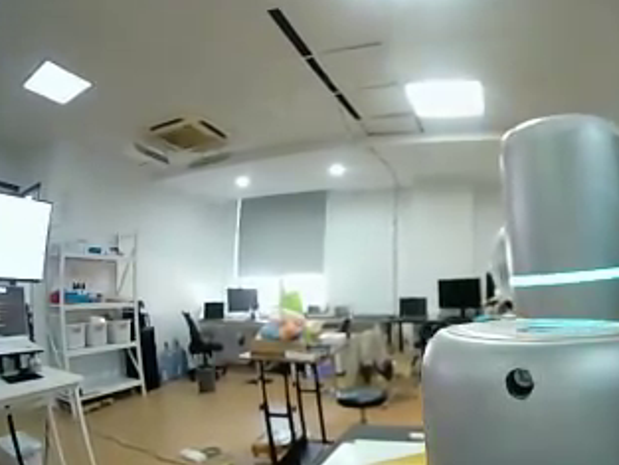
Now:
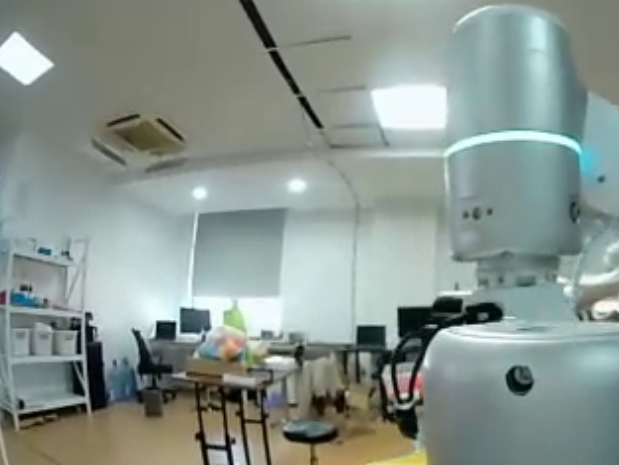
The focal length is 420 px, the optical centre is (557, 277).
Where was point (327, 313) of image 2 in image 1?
[370, 286]
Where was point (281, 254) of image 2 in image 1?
[324, 232]
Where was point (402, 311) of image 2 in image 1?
[442, 283]
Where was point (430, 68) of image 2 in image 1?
[460, 63]
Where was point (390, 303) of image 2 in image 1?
[431, 275]
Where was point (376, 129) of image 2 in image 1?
[412, 118]
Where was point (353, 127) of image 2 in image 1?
[389, 117]
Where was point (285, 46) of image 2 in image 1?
[321, 53]
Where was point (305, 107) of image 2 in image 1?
[343, 103]
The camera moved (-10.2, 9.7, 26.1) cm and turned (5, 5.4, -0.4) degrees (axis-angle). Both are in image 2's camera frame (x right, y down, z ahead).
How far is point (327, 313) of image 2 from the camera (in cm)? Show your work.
Same point in image 1: (370, 286)
Lens distortion: too large to triangulate
Depth ≈ 429.9 cm
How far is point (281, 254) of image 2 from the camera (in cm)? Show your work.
Same point in image 1: (324, 232)
Lens distortion: too large to triangulate
Depth ≈ 419.2 cm
